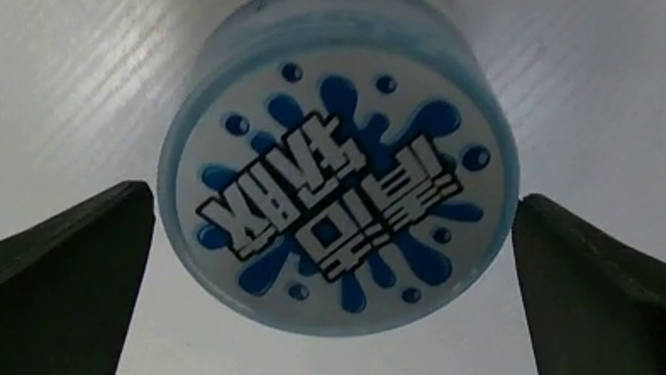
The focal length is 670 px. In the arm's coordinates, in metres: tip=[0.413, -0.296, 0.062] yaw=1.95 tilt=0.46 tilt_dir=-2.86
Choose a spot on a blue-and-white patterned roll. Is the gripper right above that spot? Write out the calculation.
Blue-and-white patterned roll: pixel (339, 206)
Where the gripper would land: (328, 201)
Error right in the image ≈ 0.002 m
Error up in the image ≈ 0.015 m
Image right, in the arm's axes = (cos(yaw), sin(yaw)) = (cos(1.95), sin(1.95)) = (-0.370, 0.929)
Image up, in the arm's axes = (-sin(yaw), cos(yaw)) = (-0.929, -0.370)
Move = error right × image right + error up × image up = 0.002 × (-0.370, 0.929) + 0.015 × (-0.929, -0.370) = (-0.015, -0.004) m
New position = tip + move = (0.413, -0.296) + (-0.015, -0.004) = (0.398, -0.300) m
Length of the move = √((-0.015)² + (-0.004)²) = 0.016 m
Lined up (within 0.02 m)? 0.016 < 0.02, so yes
